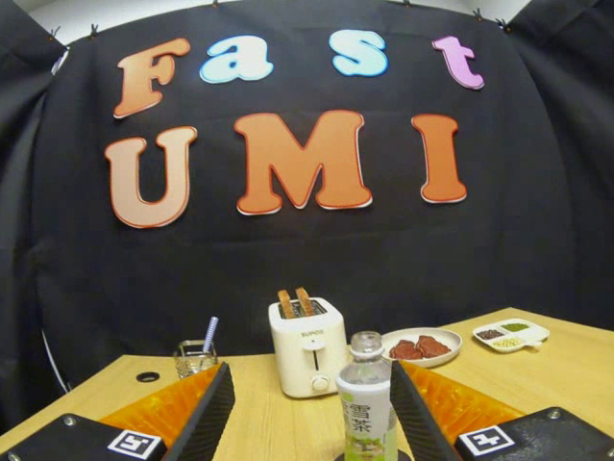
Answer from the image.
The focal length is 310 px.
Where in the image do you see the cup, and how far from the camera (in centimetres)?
column 194, row 356, 47.3 cm

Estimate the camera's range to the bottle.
~20.0 cm

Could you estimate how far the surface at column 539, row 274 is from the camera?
~78.8 cm

